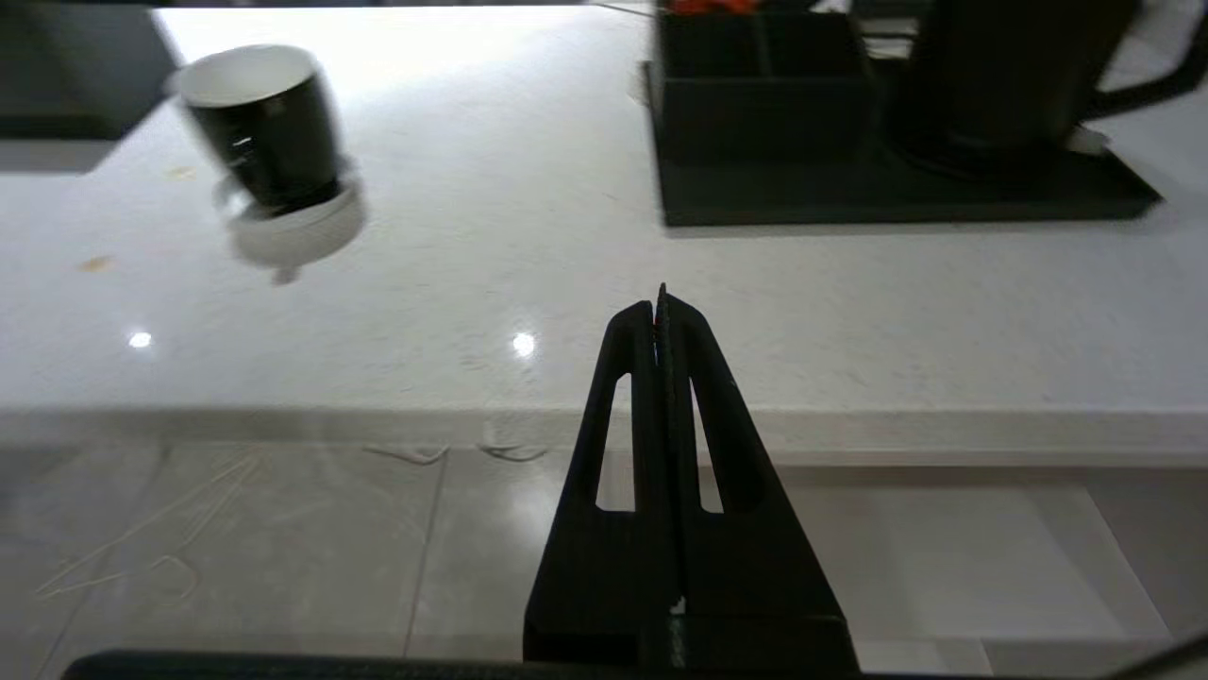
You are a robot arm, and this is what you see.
**Question:** Give an estimate of the overall length of the black cup near (249, 88).
**Answer:** 11.4 centimeters

**Question:** What would you say the width of the black cup near (249, 88) is?
**Answer:** 7.5 centimeters

**Question:** How far from the camera would you say the tall matte-black kettle near (996, 95) is?
**Answer:** 42.5 centimeters

